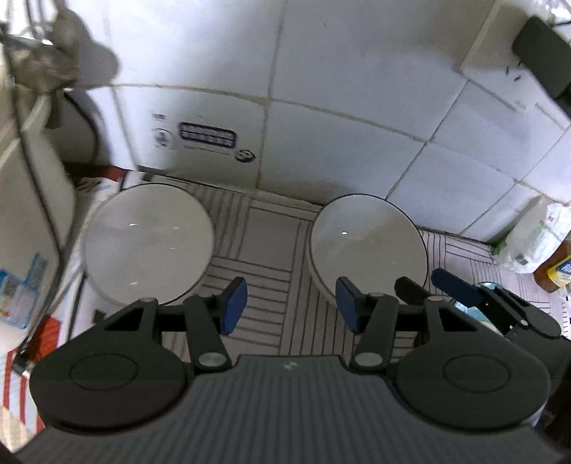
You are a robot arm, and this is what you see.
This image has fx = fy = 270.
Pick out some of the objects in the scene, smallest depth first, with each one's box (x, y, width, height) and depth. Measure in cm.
1. white round plate: [84, 184, 130, 121]; 22.7 cm
2. white round plate: [307, 195, 121, 108]; 26.4 cm

